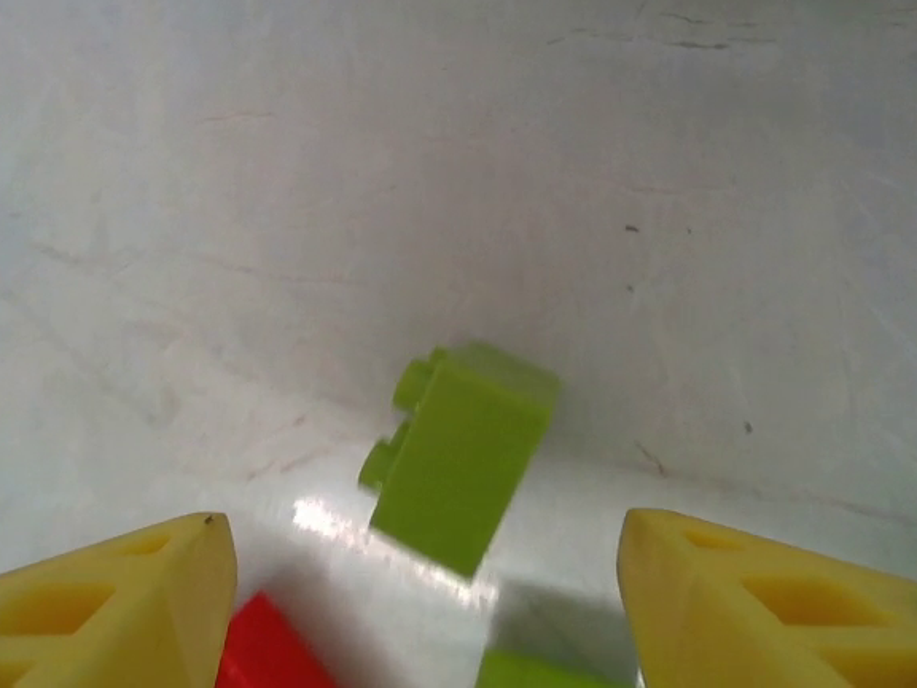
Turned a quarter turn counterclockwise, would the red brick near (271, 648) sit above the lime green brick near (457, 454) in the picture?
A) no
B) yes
A
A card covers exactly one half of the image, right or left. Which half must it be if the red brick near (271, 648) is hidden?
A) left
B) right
A
